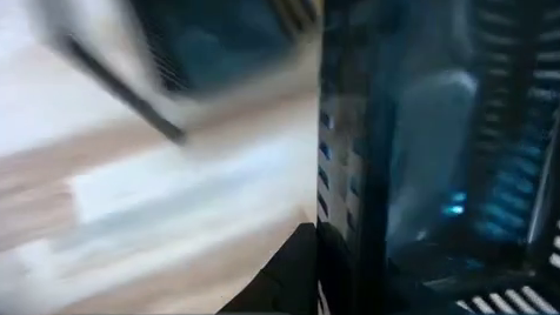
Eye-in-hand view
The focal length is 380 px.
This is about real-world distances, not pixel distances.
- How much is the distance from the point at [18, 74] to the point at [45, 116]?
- Approximately 4.9 cm
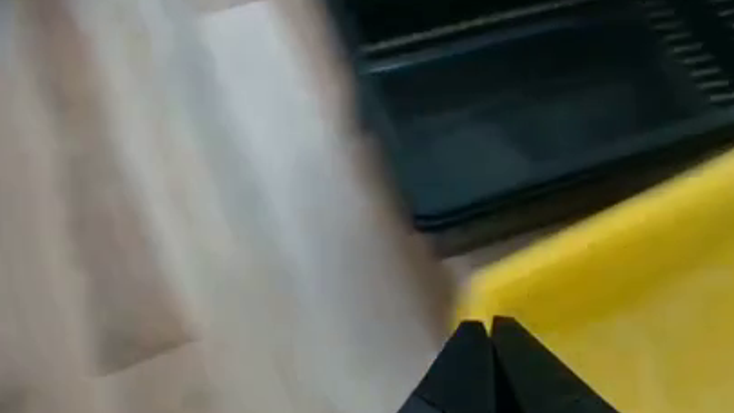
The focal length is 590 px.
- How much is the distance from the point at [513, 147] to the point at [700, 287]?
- Approximately 9.1 cm
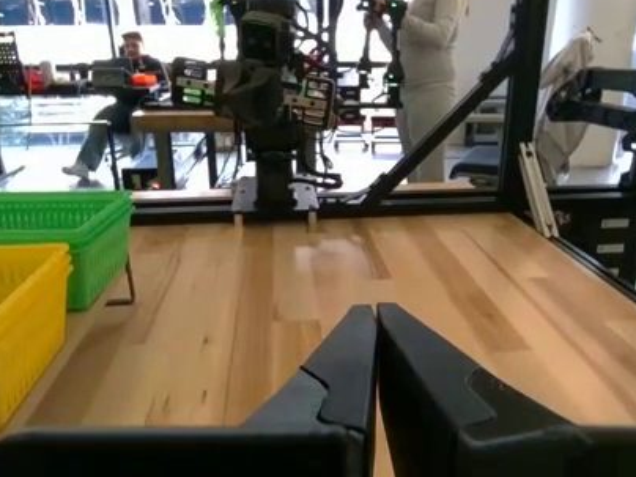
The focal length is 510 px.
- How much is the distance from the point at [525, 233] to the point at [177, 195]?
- Approximately 53.8 cm
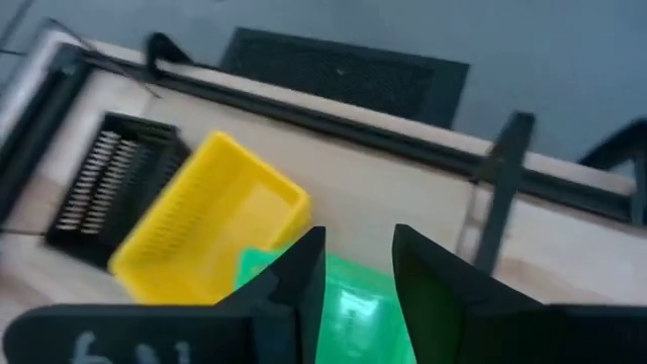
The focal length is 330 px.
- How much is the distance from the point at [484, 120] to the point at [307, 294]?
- Approximately 116.3 cm
